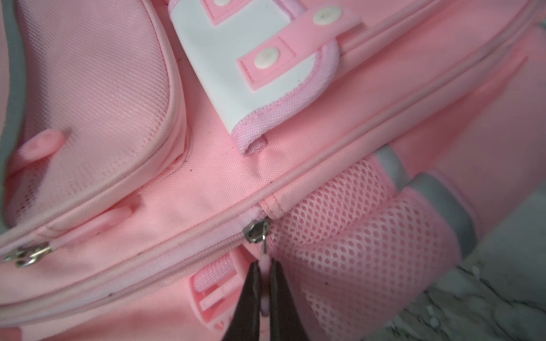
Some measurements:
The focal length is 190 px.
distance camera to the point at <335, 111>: 0.09 m
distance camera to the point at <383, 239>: 0.09 m
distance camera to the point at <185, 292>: 0.10 m
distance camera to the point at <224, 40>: 0.11 m
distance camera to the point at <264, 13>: 0.11 m
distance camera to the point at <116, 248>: 0.09 m
